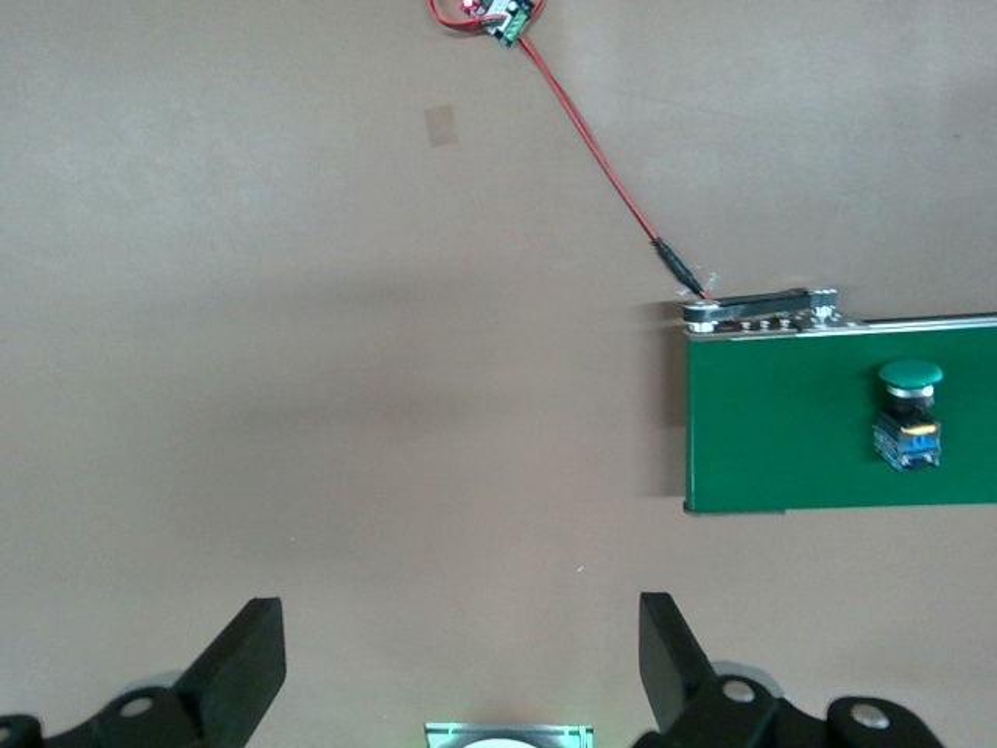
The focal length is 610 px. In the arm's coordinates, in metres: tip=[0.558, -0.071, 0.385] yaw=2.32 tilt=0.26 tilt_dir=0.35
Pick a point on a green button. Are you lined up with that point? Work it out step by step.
Green button: pixel (908, 374)
Spot straight below the gripper: (537, 307)
Offset right in the image ≈ 0.283 m
Offset up in the image ≈ -0.034 m
Image right, in the arm's axes = (cos(yaw), sin(yaw)) = (cos(2.32), sin(2.32)) = (-0.681, 0.732)
Image up, in the arm's axes = (-sin(yaw), cos(yaw)) = (-0.732, -0.681)
Move = offset right * image right + offset up * image up = 0.283 * (-0.681, 0.732) + (-0.034) * (-0.732, -0.681) = (-0.168, 0.230) m
New position = tip + move = (0.558, -0.071) + (-0.168, 0.230) = (0.390, 0.159) m
Length of the move = sqrt((-0.168)^2 + 0.230^2) = 0.285 m
Lined up (within 0.02 m)? 0.285 >= 0.02, so no
